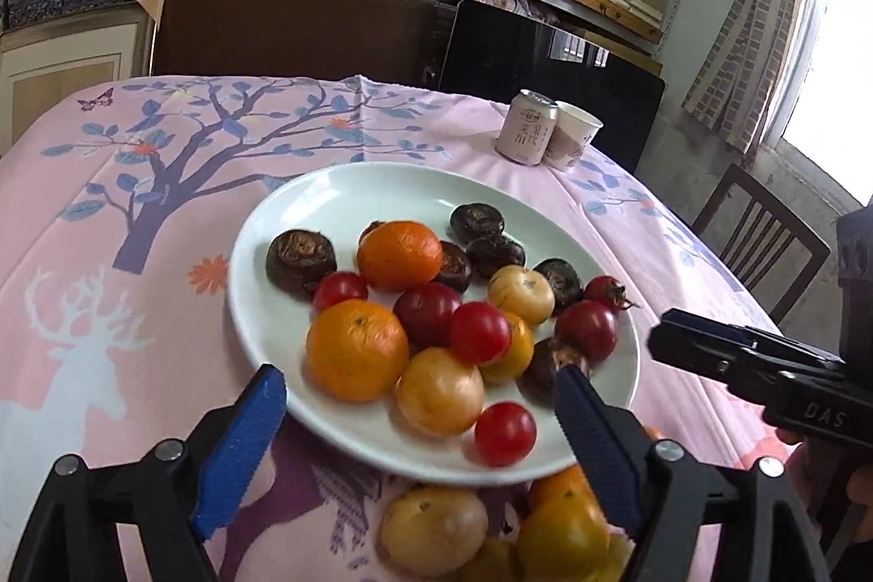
Input: Which one would be bigger if you held them side by side, the large orange mandarin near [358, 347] or the small red tomato near [505, 431]?
Output: the large orange mandarin
Input: To be placed on the small red tomato near [505, 431], does the white plate near [336, 201] have to go down or up in the frame?
Output: down
Input: Which is it in the photo: is the small red tomato near [505, 431] to the left or to the right of the white plate near [336, 201]?
Output: right
Input: To get to the white plate near [336, 201], what vertical direction in the photo does the large orange mandarin need to move in?
Output: up
Input: Compared to the small red tomato near [505, 431], does the large orange mandarin lie to the left or the right in this wrist-camera image?
Output: left
Input: Toward the large orange mandarin: does the white plate near [336, 201] go closer to the camera or farther from the camera?
Output: closer
Input: Depth from the camera, the white plate near [336, 201] as reference: is the small red tomato near [505, 431] closer or farther?
Output: closer
